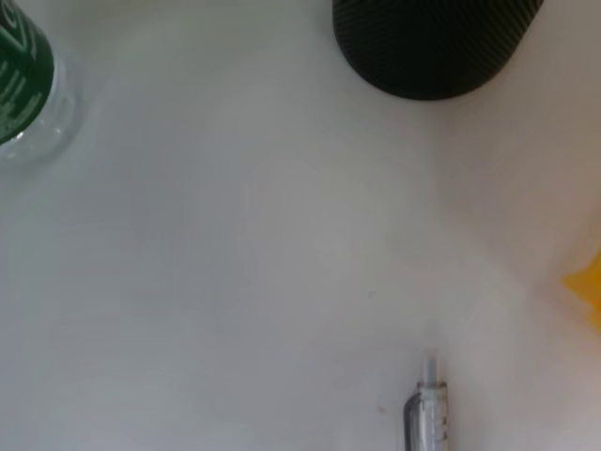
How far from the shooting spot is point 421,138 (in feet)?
0.75

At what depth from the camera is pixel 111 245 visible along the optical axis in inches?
8.90

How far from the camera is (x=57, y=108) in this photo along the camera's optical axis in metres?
0.22

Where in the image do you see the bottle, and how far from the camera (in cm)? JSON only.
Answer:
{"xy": [29, 85], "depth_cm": 19.7}

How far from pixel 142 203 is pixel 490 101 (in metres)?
0.15

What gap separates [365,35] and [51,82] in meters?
0.12

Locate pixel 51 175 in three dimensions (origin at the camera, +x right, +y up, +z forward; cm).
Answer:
(-10.4, 2.1, 23.4)

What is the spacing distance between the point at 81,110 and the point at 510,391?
0.20 meters

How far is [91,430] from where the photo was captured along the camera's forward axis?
0.697ft

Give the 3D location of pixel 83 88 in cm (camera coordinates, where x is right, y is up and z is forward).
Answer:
(-9.4, 5.8, 24.0)

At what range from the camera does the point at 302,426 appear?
209mm

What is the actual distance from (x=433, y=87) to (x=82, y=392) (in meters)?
0.18

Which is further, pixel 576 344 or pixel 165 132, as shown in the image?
pixel 165 132

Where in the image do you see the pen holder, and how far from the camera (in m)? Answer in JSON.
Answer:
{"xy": [433, 47], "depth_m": 0.196}

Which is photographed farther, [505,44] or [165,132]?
[165,132]

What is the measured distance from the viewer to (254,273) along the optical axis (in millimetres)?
221

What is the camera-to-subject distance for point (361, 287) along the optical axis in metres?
0.22

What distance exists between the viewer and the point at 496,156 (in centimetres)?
22.5
